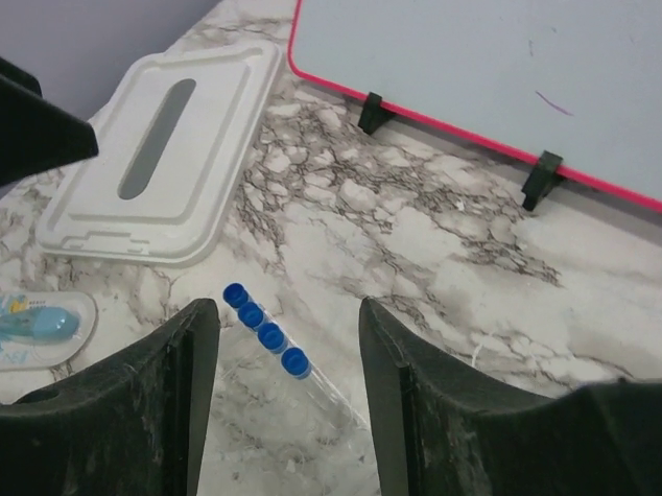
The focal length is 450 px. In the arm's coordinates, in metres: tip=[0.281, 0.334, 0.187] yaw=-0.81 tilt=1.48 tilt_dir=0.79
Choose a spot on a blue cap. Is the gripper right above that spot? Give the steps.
Blue cap: pixel (234, 292)
Spot straight below the gripper: (375, 428)
Error right in the image ≈ -0.062 m
Error up in the image ≈ 0.061 m
Image right, in the arm's axes = (cos(yaw), sin(yaw)) = (cos(-0.81), sin(-0.81)) = (0.689, -0.724)
Image up, in the arm's axes = (-sin(yaw), cos(yaw)) = (0.724, 0.689)
Move = error right * image right + error up * image up = -0.062 * (0.689, -0.724) + 0.061 * (0.724, 0.689) = (0.001, 0.087) m
New position = tip + move = (0.281, 0.334) + (0.001, 0.087) = (0.282, 0.421) m
Length of the move = sqrt(0.001^2 + 0.087^2) = 0.087 m
Lined up (within 0.02 m)? 0.087 >= 0.02, so no
